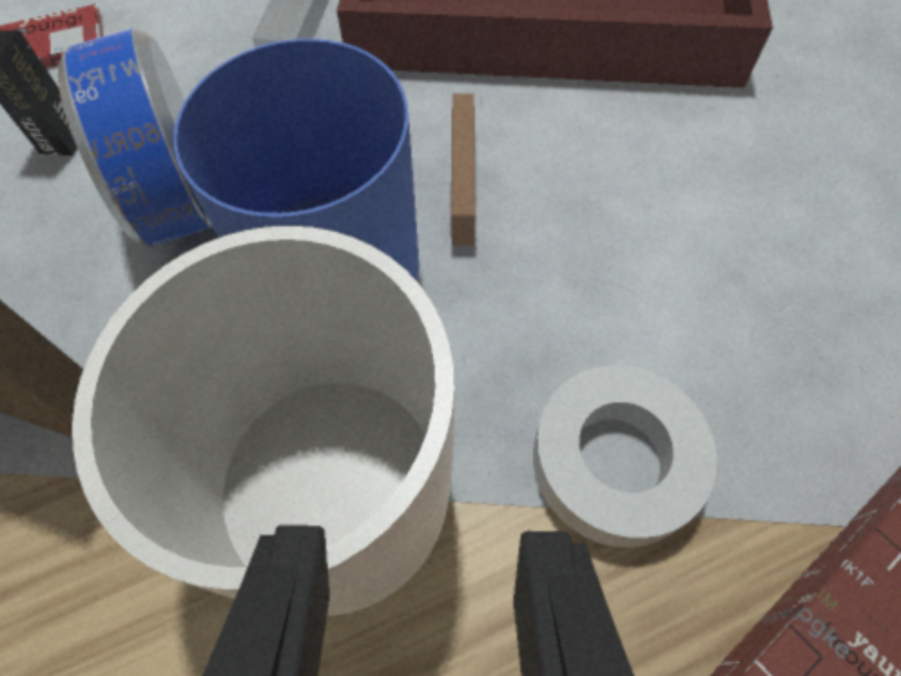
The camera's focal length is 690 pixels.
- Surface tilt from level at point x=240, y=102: 89°
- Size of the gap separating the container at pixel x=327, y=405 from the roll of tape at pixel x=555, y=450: 3.1 centimetres
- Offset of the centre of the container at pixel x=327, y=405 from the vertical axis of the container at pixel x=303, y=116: 9.5 centimetres
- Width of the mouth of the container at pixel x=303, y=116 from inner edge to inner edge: 7.4 centimetres
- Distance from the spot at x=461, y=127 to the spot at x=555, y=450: 14.8 centimetres
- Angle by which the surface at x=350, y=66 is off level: 90°
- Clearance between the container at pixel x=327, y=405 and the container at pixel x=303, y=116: 1.1 centimetres
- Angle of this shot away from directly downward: 25°
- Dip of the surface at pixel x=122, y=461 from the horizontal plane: 90°
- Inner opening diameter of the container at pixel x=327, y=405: 8.4 centimetres
